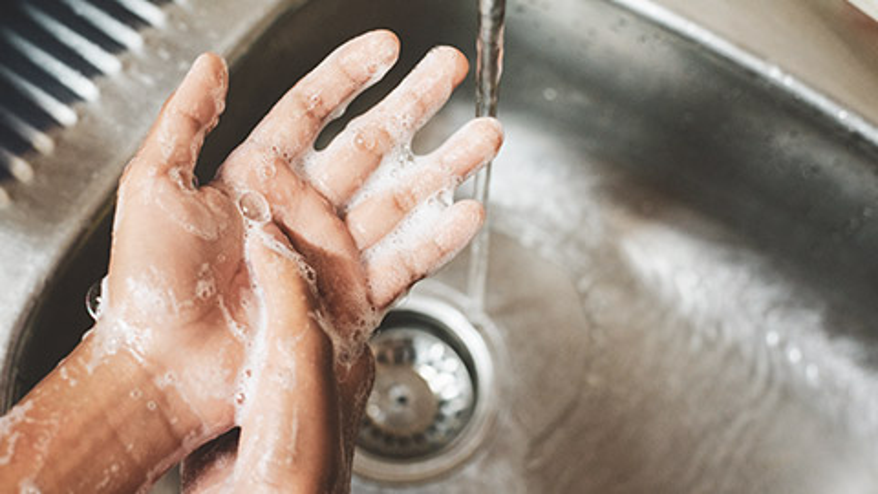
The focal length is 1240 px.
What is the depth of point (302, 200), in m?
0.593
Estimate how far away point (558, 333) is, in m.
0.741
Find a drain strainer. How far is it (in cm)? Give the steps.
Pixel: (425, 392)
Opposite edges: (403, 480), (447, 300)
Size in pixels = √((447 - 403)² + (480 - 300)²) = 185 px
Actual size ≈ 10.8 cm
Depth = focal length × actual size / size in pixels = 1240 × 10.8 / 185 = 72.4 cm
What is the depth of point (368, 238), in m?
0.610
